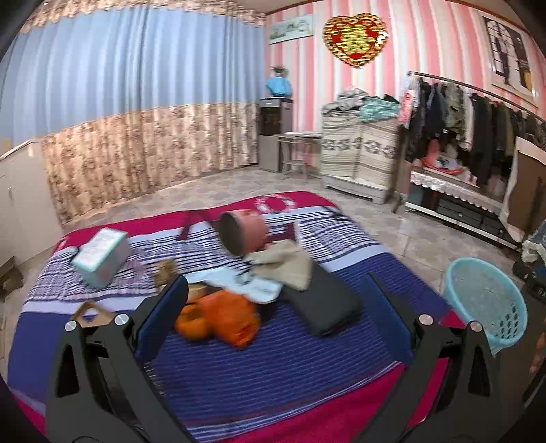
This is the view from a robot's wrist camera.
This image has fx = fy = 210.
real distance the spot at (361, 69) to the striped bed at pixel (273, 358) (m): 2.67
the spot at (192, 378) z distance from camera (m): 0.16
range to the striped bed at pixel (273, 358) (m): 0.19
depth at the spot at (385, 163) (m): 1.69
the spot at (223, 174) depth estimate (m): 2.71
